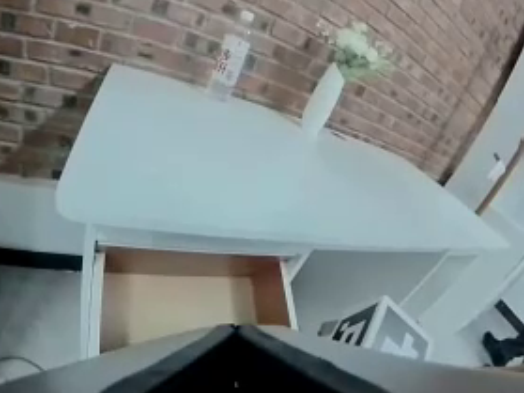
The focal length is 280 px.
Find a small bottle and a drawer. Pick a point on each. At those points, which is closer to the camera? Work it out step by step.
Small bottle: at (233, 51), depth ~ 62.3 cm
Drawer: at (145, 296), depth ~ 42.1 cm
Depths: 42.1 < 62.3
Closer to the camera: drawer
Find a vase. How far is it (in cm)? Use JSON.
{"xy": [329, 87], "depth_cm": 73.2}
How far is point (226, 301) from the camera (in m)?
0.48
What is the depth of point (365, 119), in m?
1.03
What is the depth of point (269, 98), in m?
0.87
